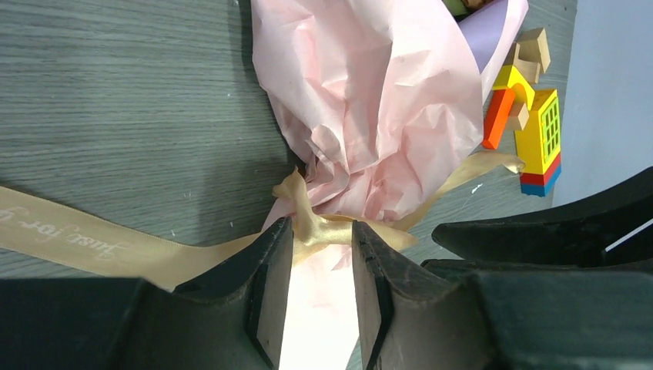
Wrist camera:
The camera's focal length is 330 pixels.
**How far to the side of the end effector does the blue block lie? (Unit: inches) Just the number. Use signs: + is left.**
-12.1

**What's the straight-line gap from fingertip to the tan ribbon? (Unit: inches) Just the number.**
4.9

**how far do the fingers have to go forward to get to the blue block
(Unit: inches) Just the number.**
8.5

